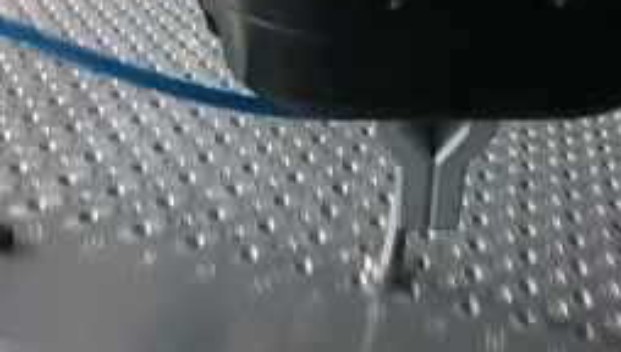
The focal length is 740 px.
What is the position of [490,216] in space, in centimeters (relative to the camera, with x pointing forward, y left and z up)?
(30.7, -7.5, -1.7)

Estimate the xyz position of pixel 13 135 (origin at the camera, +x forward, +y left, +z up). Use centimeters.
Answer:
(32.2, 12.3, 1.7)

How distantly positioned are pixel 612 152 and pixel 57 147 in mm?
267

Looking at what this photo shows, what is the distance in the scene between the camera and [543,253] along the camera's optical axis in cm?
28.6

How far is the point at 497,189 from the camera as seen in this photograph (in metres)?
0.327

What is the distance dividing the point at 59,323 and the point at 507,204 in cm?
18.5

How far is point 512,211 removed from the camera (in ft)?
1.026

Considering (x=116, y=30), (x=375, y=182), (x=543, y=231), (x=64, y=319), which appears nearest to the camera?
(x=64, y=319)

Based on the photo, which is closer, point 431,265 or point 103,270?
point 103,270

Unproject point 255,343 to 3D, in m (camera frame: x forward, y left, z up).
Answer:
(0.227, 0.016, -0.050)

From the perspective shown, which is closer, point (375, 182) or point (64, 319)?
point (64, 319)

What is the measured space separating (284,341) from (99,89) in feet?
0.633

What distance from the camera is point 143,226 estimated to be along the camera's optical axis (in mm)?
274

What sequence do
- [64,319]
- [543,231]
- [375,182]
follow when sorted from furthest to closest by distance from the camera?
1. [375,182]
2. [543,231]
3. [64,319]

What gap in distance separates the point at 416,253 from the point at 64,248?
0.124 m

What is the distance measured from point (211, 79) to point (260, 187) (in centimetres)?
11.2

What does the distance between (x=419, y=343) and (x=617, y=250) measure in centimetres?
11.0

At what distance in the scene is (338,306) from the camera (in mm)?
245

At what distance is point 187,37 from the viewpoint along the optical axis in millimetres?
448

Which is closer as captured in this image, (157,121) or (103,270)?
(103,270)

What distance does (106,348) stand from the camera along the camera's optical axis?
0.219 meters

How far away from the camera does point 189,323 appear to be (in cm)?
23.1

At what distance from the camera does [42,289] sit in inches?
9.39
